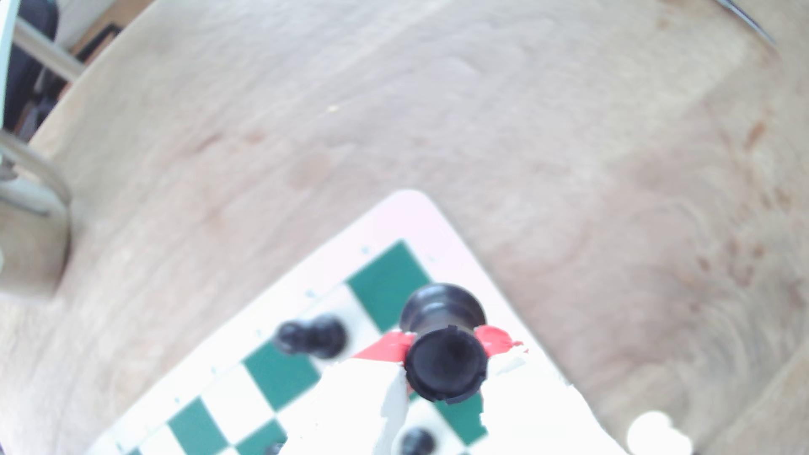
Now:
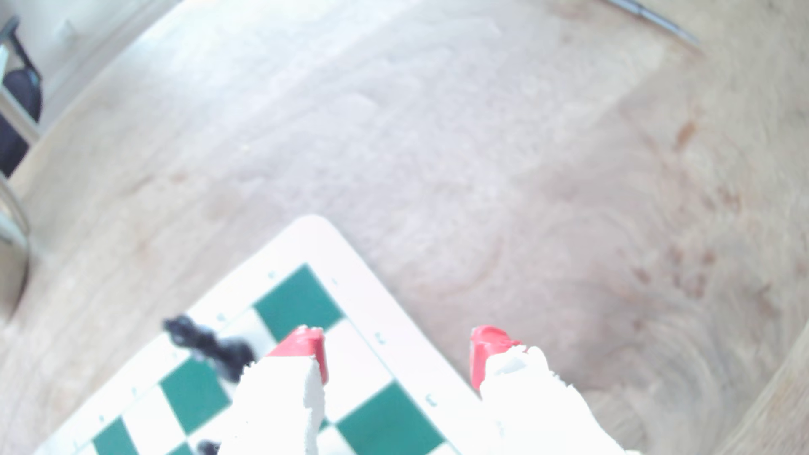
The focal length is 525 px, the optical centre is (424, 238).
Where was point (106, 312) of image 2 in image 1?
[178, 286]
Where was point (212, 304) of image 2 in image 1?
[299, 279]
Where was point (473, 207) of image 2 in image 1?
[566, 188]
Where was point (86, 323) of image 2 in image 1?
[155, 299]
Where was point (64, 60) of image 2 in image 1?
out of view
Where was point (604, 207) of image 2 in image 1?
[679, 196]
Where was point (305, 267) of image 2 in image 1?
[401, 243]
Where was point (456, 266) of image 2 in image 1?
[550, 246]
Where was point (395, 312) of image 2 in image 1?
[494, 290]
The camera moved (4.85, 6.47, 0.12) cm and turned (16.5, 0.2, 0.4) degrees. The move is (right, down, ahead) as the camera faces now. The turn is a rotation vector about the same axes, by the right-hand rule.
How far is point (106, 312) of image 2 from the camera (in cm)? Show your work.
In image 1: (178, 286)
Lens distortion: too large to triangulate
Depth ~ 26.7 cm
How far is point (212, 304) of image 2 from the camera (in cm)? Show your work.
In image 1: (299, 279)
Lens distortion: too large to triangulate
Depth ~ 25.8 cm
